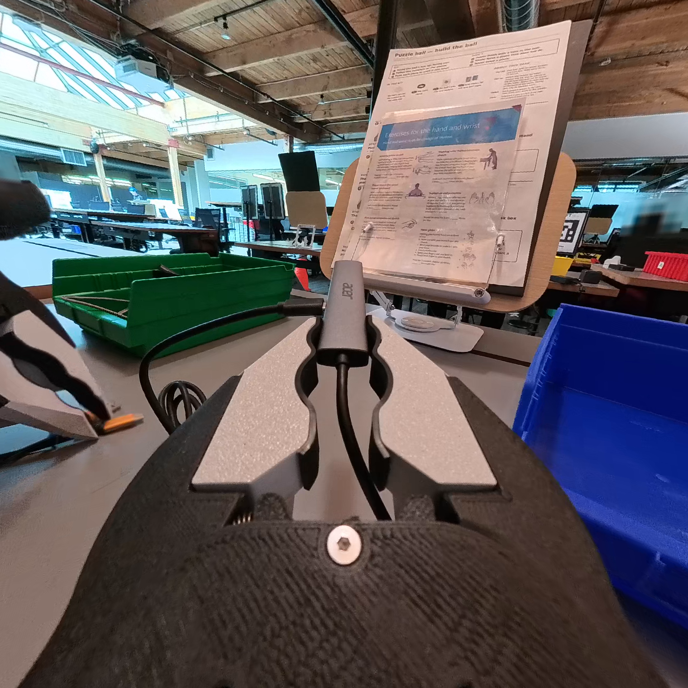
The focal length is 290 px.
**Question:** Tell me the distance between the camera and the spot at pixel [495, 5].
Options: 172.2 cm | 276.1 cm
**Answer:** 276.1 cm

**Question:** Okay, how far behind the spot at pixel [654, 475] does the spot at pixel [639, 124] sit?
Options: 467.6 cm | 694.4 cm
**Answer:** 467.6 cm

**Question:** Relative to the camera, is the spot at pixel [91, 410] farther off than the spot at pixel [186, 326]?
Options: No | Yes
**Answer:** No

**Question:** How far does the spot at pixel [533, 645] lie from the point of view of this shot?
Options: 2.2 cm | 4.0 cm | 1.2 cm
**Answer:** 4.0 cm

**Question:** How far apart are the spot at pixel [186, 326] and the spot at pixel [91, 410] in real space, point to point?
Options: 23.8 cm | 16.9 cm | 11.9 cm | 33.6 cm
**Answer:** 16.9 cm

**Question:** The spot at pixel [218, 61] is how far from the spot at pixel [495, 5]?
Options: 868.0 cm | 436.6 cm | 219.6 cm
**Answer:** 436.6 cm

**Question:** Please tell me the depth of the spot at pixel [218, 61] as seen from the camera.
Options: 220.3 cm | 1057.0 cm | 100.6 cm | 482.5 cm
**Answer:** 482.5 cm

